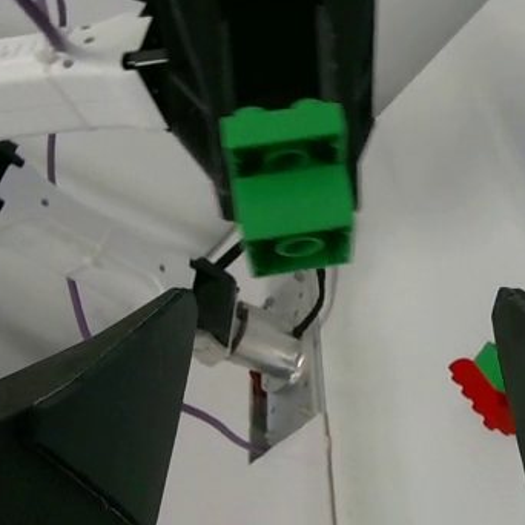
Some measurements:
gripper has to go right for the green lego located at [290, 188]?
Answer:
No
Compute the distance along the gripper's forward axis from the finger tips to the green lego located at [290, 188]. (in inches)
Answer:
Something like 1.3 in.
